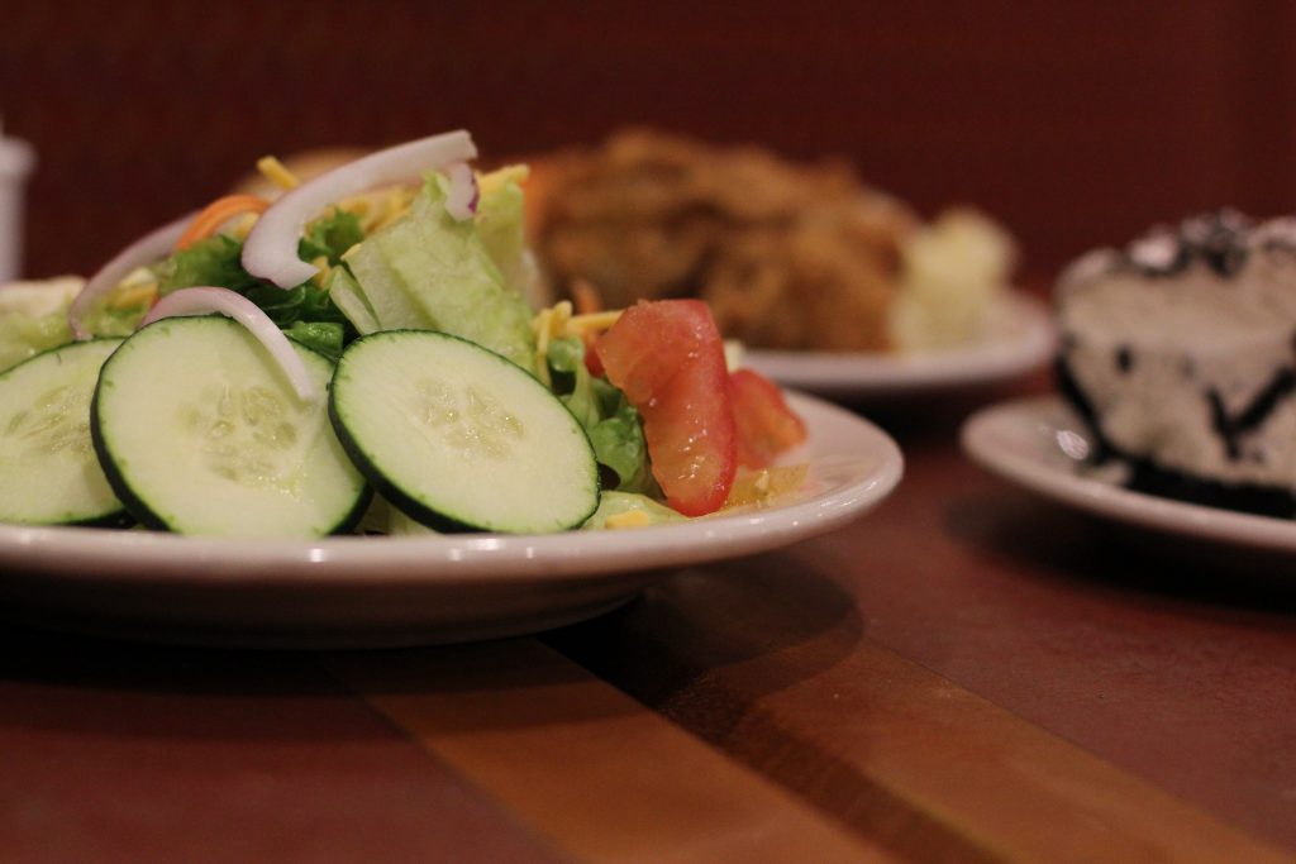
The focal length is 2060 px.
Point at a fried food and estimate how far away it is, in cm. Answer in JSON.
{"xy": [725, 238], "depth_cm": 67.3}
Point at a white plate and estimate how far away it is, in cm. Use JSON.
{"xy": [922, 371], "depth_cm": 58.7}
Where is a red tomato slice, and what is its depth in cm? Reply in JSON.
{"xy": [677, 396], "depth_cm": 38.6}
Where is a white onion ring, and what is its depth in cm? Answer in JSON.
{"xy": [330, 190], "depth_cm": 39.2}
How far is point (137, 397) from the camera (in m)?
0.34
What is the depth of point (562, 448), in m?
0.36
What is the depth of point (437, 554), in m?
0.31
